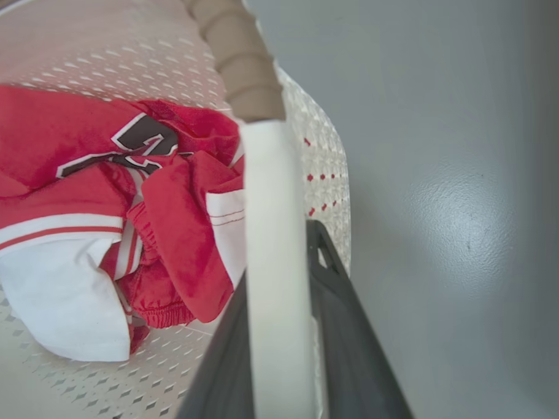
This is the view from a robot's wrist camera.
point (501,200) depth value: 24.9 centimetres
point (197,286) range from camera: 16.9 centimetres
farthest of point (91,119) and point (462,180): point (462,180)
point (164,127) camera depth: 18.4 centimetres
